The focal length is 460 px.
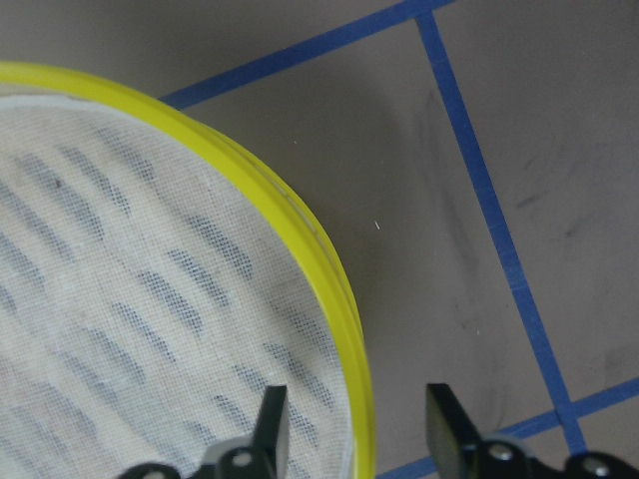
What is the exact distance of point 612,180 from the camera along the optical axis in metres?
0.251

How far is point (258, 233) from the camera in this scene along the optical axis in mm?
161

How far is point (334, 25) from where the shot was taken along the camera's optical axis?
246 mm

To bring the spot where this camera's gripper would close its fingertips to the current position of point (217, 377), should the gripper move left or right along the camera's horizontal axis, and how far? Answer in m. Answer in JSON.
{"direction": "left", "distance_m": 0.050}

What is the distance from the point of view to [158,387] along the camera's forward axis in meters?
0.168

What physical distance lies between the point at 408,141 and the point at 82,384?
0.189m

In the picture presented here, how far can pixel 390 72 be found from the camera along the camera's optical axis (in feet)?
0.811

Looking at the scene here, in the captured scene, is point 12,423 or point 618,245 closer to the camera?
point 12,423

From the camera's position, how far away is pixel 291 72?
247 mm

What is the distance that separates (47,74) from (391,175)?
0.549 feet

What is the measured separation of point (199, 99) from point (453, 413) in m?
0.200

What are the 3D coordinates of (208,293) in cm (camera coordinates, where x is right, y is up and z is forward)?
(-4.2, -2.1, 16.5)

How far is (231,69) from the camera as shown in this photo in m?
0.247

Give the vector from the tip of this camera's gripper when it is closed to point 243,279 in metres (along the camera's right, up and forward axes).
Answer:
(-0.040, 0.045, 0.005)

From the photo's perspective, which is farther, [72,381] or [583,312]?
[583,312]

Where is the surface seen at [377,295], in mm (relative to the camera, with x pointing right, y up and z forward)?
(29, -33, 254)

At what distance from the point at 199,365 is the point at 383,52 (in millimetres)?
183

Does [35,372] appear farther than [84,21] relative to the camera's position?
No

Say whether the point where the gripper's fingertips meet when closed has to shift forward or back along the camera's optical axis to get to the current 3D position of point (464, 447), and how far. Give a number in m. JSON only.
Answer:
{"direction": "back", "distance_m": 0.043}

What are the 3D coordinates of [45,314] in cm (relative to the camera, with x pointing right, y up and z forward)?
(-10.2, -2.8, 16.7)

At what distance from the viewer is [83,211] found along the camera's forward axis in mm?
164

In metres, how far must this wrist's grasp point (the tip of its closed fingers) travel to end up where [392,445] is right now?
0.118

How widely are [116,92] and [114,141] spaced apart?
0.036 meters

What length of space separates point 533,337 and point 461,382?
0.154 ft

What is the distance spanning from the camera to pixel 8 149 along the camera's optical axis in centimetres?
16.1
